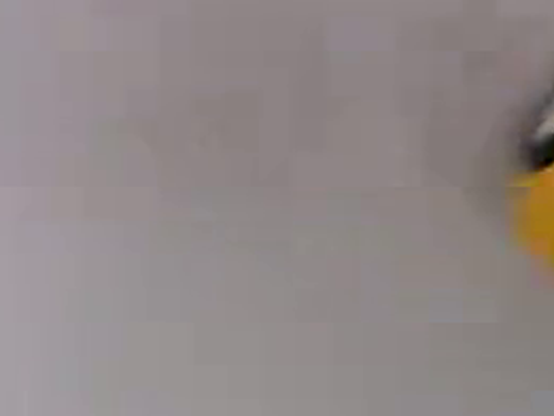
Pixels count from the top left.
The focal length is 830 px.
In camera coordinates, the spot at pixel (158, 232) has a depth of 7.0 inches.
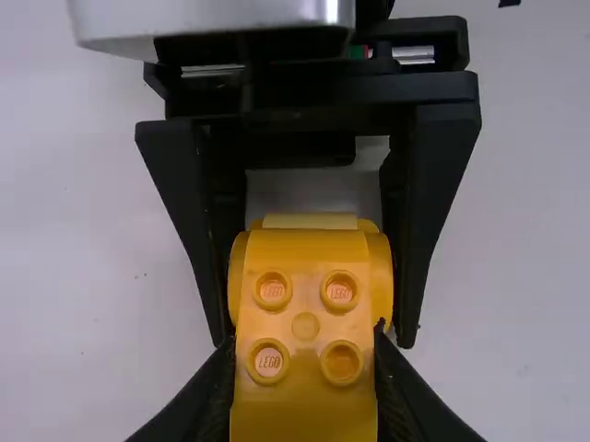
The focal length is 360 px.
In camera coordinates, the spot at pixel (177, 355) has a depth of 5.5 inches.
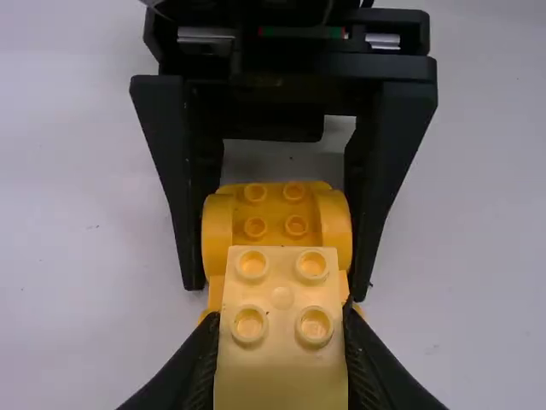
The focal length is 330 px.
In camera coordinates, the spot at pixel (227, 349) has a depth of 3.3 inches.
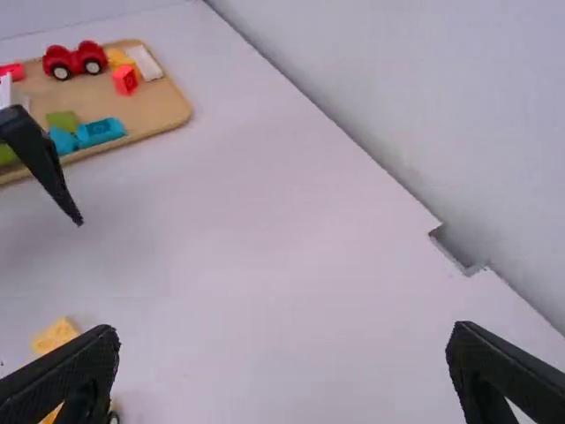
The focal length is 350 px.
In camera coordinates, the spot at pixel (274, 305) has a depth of 13.7 inches.
